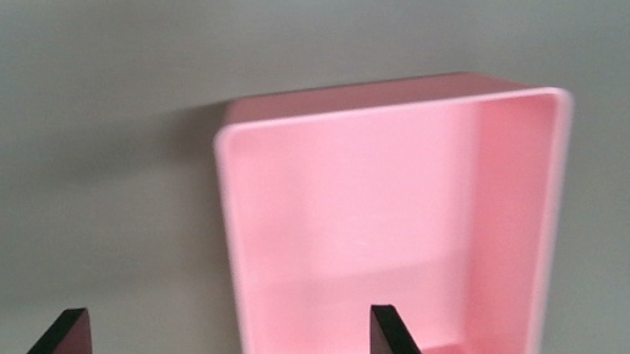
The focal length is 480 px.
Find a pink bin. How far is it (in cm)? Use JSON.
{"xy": [382, 214], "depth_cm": 45.3}
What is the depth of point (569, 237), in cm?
48.3
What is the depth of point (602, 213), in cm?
47.7
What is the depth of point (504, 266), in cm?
42.5
